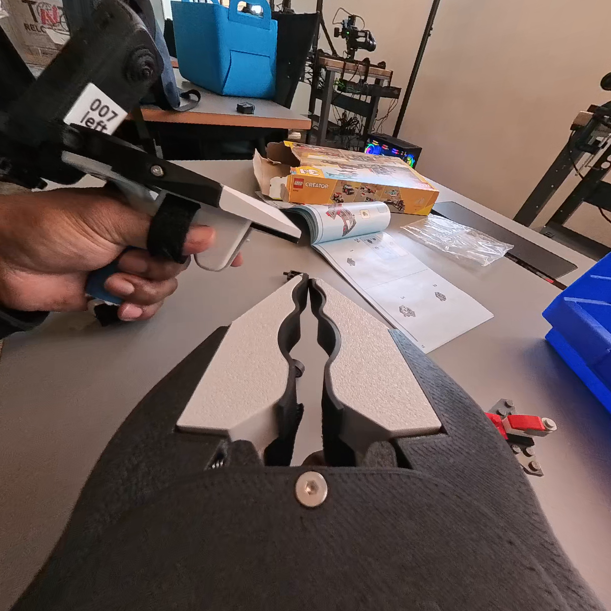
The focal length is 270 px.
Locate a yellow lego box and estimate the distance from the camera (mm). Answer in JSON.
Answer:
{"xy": [359, 182], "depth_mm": 436}

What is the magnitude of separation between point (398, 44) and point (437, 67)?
563 mm

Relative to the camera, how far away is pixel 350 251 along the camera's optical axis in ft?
1.16

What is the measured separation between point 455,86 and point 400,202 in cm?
281.8

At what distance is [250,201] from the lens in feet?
0.62

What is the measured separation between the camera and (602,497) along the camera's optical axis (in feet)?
0.58

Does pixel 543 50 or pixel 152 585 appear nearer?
pixel 152 585

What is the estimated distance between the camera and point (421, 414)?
0.07 m

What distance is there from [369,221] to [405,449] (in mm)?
352

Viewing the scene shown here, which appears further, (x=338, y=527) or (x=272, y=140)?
(x=272, y=140)

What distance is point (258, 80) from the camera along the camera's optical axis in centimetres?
118.5

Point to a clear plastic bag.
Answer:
(454,238)

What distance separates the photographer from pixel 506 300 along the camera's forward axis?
1.081 ft

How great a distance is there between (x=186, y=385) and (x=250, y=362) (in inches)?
0.71

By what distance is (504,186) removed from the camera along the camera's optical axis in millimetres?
2240

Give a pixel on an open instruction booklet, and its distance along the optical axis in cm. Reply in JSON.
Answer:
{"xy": [391, 277], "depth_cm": 33.1}

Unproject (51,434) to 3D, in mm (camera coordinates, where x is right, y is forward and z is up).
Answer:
(-148, 164, -75)

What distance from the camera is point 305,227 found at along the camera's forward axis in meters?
0.40

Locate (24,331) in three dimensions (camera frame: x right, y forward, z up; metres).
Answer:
(-0.210, 0.210, -0.019)

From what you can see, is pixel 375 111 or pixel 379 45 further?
pixel 379 45
